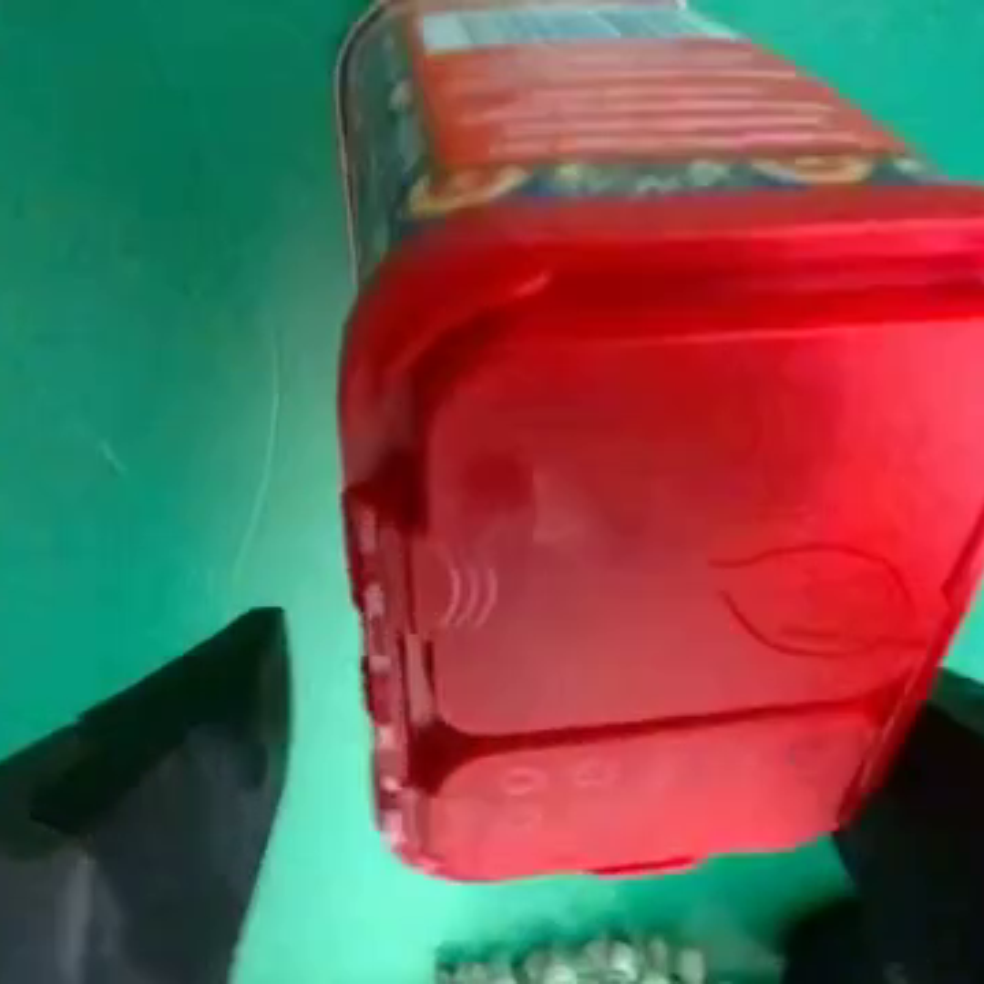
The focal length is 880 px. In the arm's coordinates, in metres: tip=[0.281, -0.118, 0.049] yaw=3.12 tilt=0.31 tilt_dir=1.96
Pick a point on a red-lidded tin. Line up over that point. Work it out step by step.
Red-lidded tin: pixel (706, 558)
Spot straight below the gripper: (545, 647)
Gap right in the picture: about 0.004 m
Gap up in the picture: about 0.039 m
Picture right, in the arm's axes = (cos(yaw), sin(yaw)) = (cos(3.12), sin(3.12)) = (-1.000, 0.022)
Picture up, in the arm's axes = (-sin(yaw), cos(yaw)) = (-0.022, -1.000)
Move = gap right * picture right + gap up * picture up = 0.004 * (-1.000, 0.022) + 0.039 * (-0.022, -1.000) = (-0.005, -0.039) m
Target = tip + move = (0.281, -0.118) + (-0.005, -0.039) = (0.276, -0.157) m
Length of the move = sqrt((-0.005)^2 + (-0.039)^2) = 0.039 m
Lined up before the move (within 0.02 m)? 0.039 >= 0.02, so no
